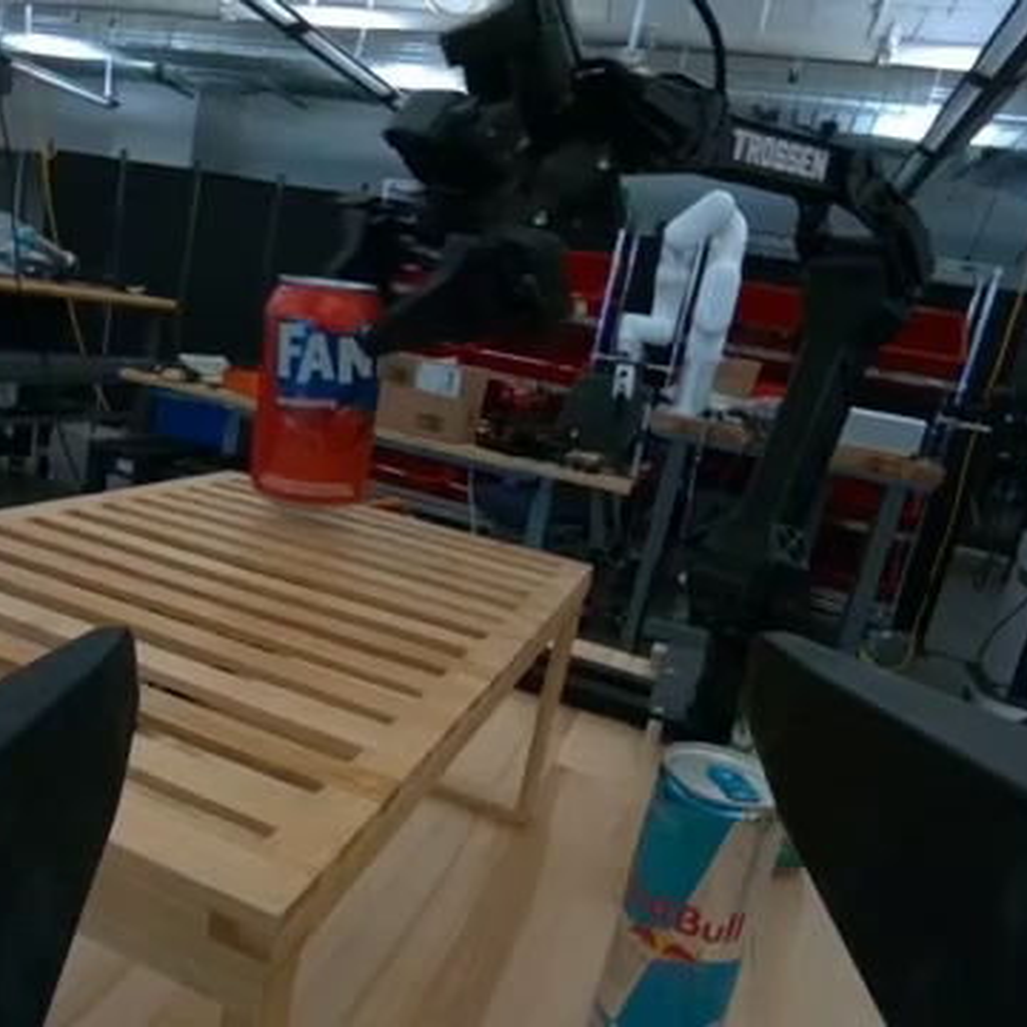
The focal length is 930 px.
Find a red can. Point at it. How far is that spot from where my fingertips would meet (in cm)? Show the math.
Where the fingertips would meet: at (467, 683), depth ≈ 11.0 cm
Red can: at (315, 397), depth ≈ 50.2 cm
Ahead = object depth − fingertip depth = 50.2 − 11.0 = 39.2 cm
Right of the fingertips ≈ -4.6 cm
Down from the fingertips ≈ -8.6 cm
Total distance = √(ahead² + right² + down²) = √(39.2² + (-4.6)² + (-8.6)²) = 40.4 cm
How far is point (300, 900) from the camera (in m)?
0.201
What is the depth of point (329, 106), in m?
4.905
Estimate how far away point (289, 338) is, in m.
0.493
